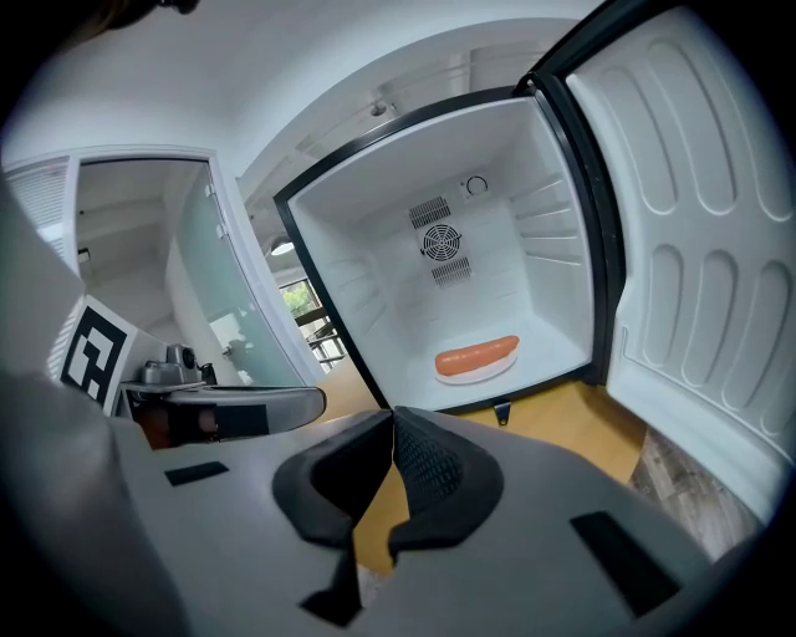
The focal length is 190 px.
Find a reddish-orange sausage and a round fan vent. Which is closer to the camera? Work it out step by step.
Reddish-orange sausage: at (475, 362), depth ~ 37.1 cm
Round fan vent: at (439, 243), depth ~ 43.2 cm
Comparison: 37.1 < 43.2
Answer: reddish-orange sausage
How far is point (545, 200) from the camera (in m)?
0.236
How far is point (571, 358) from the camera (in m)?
0.265
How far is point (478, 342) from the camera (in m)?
0.458
